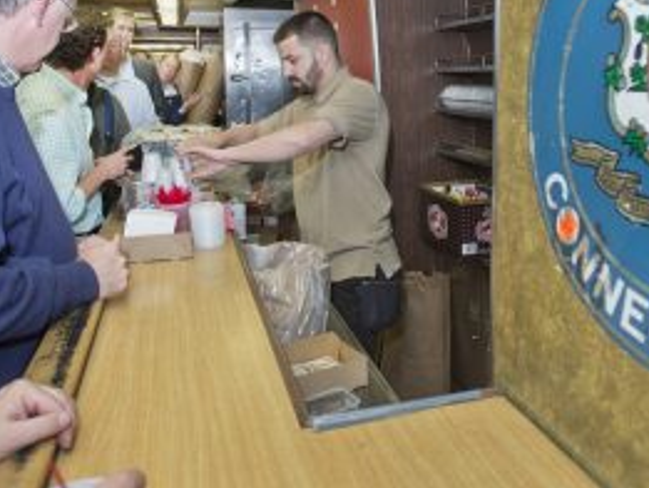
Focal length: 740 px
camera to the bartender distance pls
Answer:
~262 centimetres.
